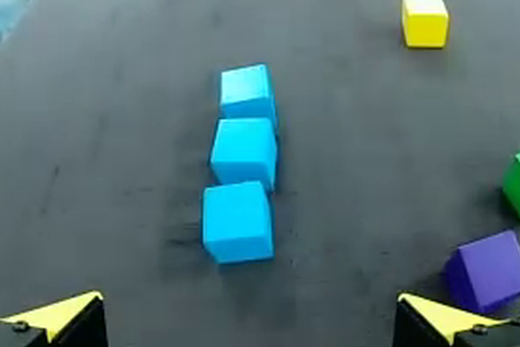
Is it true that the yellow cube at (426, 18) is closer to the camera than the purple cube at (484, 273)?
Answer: No.
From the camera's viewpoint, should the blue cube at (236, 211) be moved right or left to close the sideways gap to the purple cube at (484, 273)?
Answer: Right.
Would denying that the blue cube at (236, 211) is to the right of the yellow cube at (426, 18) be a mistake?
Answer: No.
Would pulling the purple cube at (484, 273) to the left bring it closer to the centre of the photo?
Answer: Yes.
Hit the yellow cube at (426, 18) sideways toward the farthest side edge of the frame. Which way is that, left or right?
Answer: Left.
